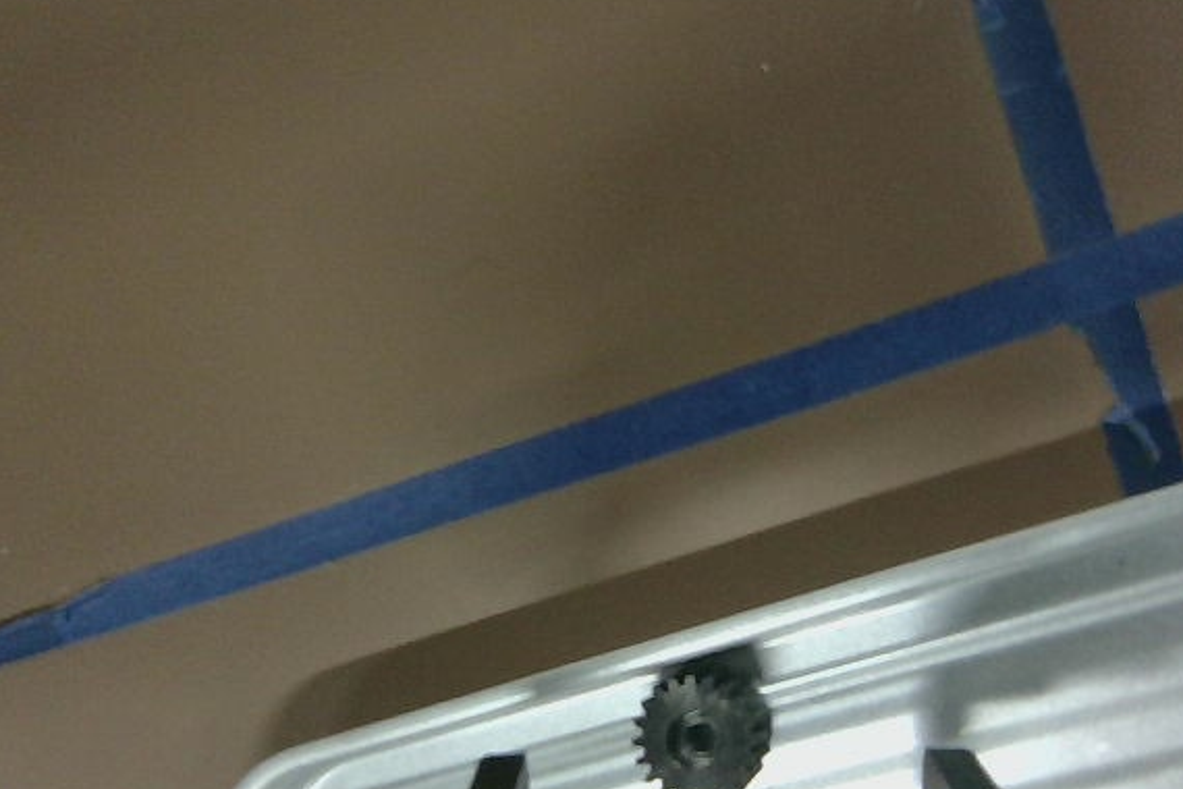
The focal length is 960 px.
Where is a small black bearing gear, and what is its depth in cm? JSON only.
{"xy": [704, 725], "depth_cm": 15.8}
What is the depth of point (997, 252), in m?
0.147
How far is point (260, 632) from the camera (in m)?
0.184
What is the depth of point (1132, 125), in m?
0.141
